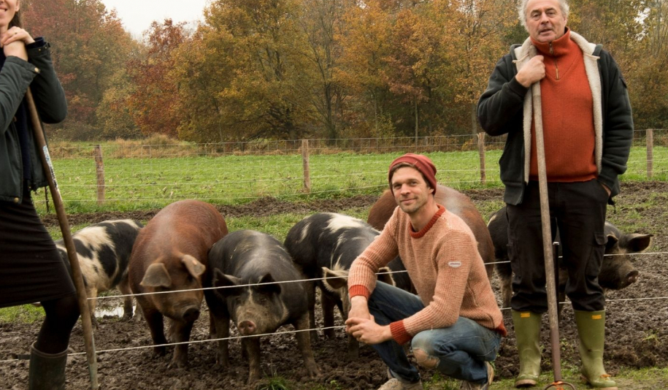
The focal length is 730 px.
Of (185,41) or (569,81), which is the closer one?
(569,81)

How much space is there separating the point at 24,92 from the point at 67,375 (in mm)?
2474

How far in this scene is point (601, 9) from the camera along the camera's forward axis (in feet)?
111

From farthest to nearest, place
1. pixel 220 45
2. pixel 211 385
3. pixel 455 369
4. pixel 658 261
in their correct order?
pixel 220 45 → pixel 658 261 → pixel 211 385 → pixel 455 369

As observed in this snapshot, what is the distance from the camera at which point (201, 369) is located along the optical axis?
5.10 m

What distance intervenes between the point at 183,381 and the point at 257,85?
29580 millimetres

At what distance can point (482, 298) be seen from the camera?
3.93 m

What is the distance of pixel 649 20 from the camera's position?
34847mm

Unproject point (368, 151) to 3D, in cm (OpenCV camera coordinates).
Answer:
(123, -156, 2635)

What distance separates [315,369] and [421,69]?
93.0 feet

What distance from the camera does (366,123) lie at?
117ft

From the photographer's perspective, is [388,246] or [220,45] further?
[220,45]

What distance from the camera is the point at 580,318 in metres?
4.29

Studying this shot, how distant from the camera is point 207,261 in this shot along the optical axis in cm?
565

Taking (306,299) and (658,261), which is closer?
(306,299)

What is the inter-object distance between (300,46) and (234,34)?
327 cm

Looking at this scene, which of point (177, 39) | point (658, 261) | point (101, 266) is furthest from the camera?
point (177, 39)

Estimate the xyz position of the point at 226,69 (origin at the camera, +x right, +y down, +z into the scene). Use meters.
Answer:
(-5.06, -5.90, 34.14)

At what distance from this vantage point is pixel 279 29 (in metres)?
34.6

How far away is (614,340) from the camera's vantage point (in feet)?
17.0

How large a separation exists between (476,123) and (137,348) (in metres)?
30.5

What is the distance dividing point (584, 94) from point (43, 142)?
283cm

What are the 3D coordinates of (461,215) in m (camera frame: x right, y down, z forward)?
(1.03, 0.17, 6.01)
